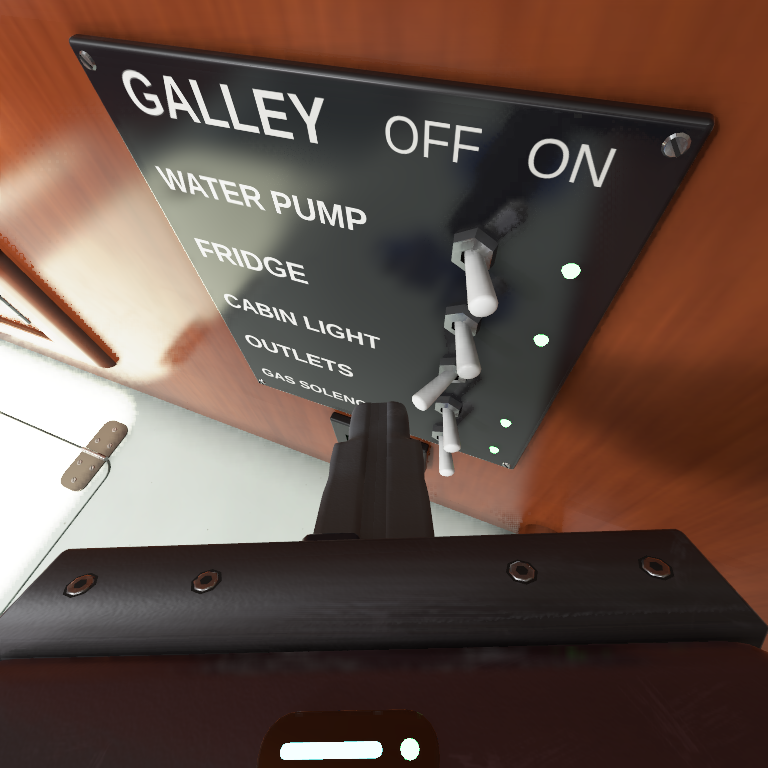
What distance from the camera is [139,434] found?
0.480 meters

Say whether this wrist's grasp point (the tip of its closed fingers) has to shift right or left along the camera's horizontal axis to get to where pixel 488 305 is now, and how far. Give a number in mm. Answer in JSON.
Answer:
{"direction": "right", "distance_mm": 34}

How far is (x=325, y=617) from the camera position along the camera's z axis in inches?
2.38

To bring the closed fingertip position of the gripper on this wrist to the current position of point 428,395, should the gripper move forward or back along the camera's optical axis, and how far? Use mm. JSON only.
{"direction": "forward", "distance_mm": 35}

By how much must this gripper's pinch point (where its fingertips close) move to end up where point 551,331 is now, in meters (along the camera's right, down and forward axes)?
(0.067, -0.037, 0.003)

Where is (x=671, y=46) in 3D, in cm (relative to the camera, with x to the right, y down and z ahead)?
(6.3, -7.4, 9.3)

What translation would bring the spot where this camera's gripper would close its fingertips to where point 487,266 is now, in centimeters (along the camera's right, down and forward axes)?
(3.7, -5.7, -1.6)

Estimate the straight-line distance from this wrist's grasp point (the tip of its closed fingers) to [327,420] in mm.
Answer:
195

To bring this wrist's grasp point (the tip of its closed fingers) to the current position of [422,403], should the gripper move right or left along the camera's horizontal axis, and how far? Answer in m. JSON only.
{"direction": "right", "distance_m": 0.019}

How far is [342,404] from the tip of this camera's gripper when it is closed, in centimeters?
13.9

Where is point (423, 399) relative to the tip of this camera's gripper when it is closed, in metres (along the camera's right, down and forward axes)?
(0.020, -0.009, 0.034)

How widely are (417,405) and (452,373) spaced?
0.080 feet

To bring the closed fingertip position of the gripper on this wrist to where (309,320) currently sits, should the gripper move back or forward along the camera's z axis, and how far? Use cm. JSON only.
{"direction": "forward", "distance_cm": 6.4}

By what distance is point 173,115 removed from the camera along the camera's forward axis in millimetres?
152

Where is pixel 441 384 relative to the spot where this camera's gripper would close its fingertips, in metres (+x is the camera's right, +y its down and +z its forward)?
(0.029, -0.016, 0.039)

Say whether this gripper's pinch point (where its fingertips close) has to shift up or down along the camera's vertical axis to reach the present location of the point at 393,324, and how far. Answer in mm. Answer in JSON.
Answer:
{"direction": "up", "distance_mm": 44}

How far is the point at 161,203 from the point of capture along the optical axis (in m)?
0.195

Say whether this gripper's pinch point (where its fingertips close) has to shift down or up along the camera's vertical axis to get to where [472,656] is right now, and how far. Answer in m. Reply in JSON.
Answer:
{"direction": "down", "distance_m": 0.019}
